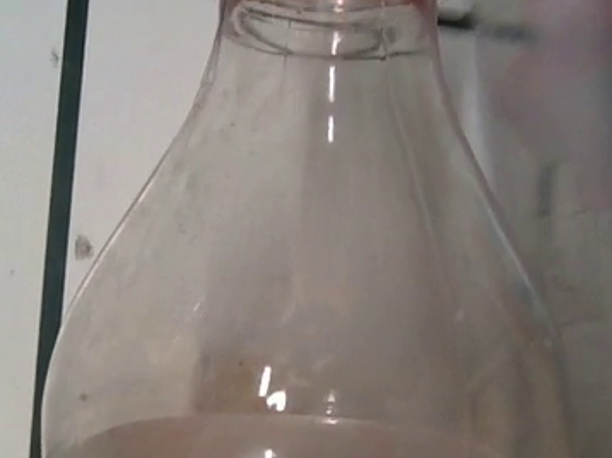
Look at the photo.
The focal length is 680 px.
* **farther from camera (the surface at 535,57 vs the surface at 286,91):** the surface at 535,57
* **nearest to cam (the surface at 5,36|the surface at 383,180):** the surface at 383,180
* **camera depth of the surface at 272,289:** 2.6 in
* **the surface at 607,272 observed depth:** 5.4 in
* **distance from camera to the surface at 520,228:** 5.8 in
